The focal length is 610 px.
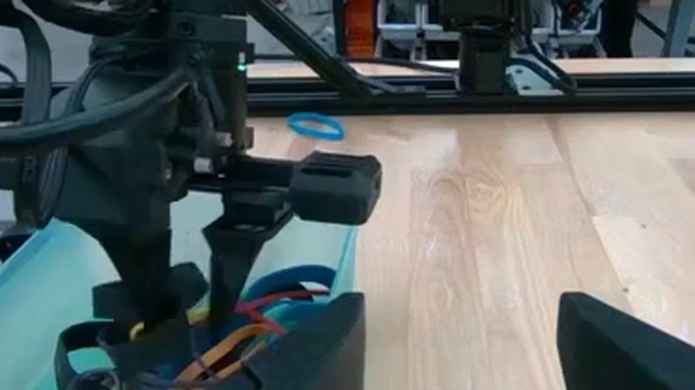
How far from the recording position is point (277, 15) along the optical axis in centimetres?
62.4

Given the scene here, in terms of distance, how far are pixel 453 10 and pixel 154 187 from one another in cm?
44.0

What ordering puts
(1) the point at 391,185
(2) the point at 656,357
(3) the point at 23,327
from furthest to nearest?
(1) the point at 391,185
(3) the point at 23,327
(2) the point at 656,357

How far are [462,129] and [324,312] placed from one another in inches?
21.20

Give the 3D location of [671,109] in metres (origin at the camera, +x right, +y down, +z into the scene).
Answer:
(0.346, -0.092, 0.620)

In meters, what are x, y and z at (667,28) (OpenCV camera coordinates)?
(1.243, -0.646, 2.258)

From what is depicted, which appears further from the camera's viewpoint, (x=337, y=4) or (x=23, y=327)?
(x=337, y=4)

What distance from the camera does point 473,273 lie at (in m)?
0.406

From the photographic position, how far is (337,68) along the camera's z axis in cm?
65.3

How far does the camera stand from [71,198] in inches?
9.21

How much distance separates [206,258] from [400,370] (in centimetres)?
15.8

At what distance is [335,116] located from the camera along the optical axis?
0.663 meters

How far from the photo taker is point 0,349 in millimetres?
351

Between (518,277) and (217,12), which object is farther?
(518,277)

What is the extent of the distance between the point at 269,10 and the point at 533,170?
0.306 metres

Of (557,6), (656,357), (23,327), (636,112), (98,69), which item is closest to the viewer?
(656,357)

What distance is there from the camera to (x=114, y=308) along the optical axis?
0.291 metres

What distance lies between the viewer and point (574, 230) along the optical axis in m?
0.441

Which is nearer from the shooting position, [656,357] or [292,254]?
[656,357]

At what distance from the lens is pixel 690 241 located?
1.370 feet

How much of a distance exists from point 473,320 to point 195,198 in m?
0.194

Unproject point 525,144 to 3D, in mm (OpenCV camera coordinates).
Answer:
(173, -49, 574)

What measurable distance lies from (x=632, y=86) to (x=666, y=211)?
0.774 ft
